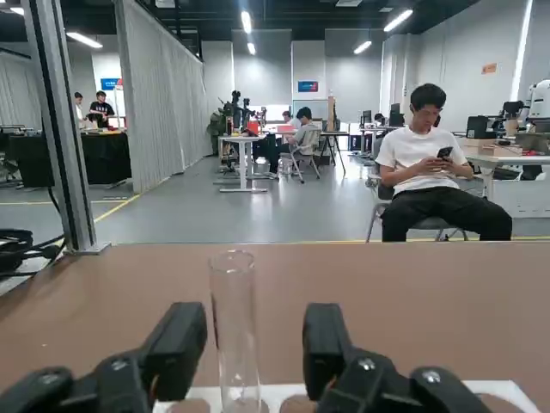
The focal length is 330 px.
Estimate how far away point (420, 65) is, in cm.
608.6
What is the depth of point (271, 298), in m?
0.45
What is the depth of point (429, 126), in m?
2.01
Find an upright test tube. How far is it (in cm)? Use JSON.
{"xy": [234, 327], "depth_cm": 13.5}
